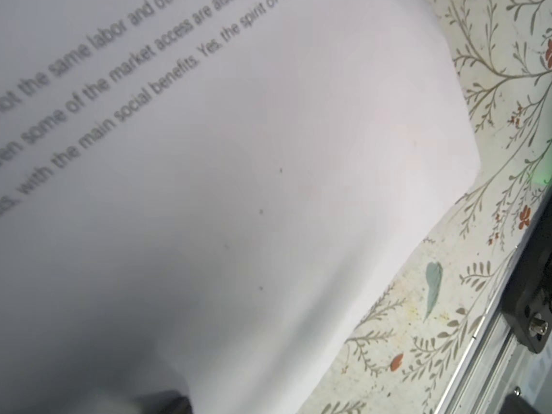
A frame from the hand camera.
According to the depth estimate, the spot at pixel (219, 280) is 101 millimeters from the camera.
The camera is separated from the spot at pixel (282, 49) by 101 millimeters.
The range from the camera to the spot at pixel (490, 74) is 145 millimeters.
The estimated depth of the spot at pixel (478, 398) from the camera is 179 millimeters.
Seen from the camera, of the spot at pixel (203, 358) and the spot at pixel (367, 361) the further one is the spot at pixel (367, 361).
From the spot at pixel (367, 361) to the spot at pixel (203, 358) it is 70 millimeters.
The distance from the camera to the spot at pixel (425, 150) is 133 millimeters.
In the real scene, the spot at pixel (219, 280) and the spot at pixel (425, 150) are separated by 97 millimeters, point to point.
